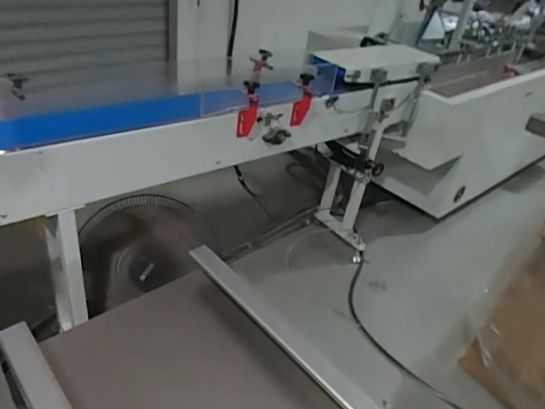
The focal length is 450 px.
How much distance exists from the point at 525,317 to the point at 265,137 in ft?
3.21

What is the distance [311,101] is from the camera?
1.57m

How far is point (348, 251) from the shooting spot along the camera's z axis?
2.26 m

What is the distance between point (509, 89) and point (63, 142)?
81.92 inches

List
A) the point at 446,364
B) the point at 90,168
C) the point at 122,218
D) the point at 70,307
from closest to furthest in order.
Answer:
the point at 90,168 → the point at 70,307 → the point at 122,218 → the point at 446,364

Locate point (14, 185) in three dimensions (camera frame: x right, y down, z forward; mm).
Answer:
(-583, -43, 1001)

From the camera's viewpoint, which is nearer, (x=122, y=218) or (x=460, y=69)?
(x=122, y=218)

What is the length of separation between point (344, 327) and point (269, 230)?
0.70 m

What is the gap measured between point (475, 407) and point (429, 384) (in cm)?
17.2

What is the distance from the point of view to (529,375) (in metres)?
1.34

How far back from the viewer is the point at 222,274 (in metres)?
0.68

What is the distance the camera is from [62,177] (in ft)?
3.48

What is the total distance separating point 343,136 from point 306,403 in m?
1.37

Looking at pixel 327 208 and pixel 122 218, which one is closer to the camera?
pixel 122 218

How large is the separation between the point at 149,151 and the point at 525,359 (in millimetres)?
1222

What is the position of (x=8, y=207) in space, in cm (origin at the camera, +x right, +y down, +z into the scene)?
(-59.8, 0.6, 100.1)

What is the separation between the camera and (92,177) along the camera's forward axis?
110.1cm

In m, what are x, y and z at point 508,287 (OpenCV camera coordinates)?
(0.789, 0.279, 1.522)

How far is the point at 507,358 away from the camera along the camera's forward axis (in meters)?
1.40

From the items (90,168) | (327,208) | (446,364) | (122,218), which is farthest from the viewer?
(327,208)

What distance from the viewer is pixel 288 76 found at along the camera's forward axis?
1530 millimetres

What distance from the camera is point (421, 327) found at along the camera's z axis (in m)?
2.16

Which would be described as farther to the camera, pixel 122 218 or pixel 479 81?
pixel 479 81
